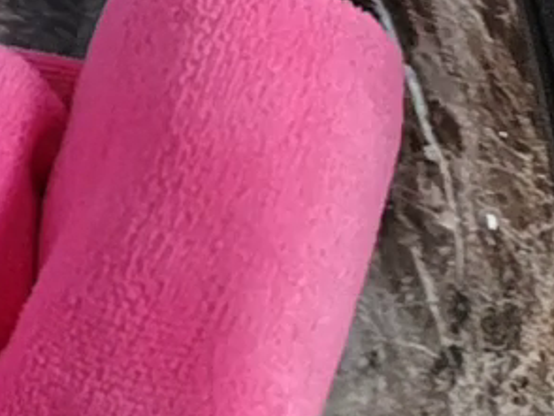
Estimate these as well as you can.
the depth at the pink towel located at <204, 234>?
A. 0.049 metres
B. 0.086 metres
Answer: B. 0.086 metres
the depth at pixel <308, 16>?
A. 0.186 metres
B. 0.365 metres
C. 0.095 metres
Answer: C. 0.095 metres
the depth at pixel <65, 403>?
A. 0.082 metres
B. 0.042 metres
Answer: A. 0.082 metres
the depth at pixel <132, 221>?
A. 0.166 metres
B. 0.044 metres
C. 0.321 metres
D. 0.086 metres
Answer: D. 0.086 metres
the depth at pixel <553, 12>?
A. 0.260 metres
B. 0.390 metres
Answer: A. 0.260 metres
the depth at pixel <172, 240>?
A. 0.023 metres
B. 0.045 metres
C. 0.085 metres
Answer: C. 0.085 metres
